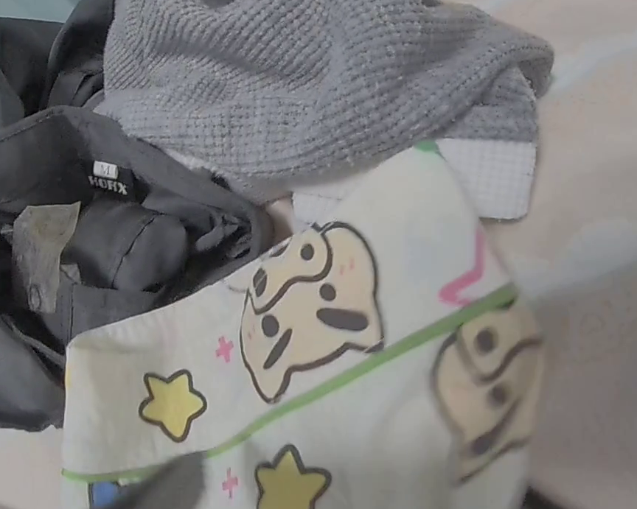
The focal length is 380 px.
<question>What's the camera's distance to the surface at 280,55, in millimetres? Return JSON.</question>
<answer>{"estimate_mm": 106}</answer>
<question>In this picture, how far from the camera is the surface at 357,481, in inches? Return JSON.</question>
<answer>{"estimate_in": 3.2}</answer>
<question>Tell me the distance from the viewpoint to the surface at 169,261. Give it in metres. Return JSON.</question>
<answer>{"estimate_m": 0.135}</answer>
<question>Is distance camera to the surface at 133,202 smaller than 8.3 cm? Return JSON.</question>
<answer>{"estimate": false}</answer>
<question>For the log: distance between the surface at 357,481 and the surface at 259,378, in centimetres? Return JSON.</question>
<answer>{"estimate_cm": 3.7}</answer>
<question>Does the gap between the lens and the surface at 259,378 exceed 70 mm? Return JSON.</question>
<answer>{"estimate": true}</answer>
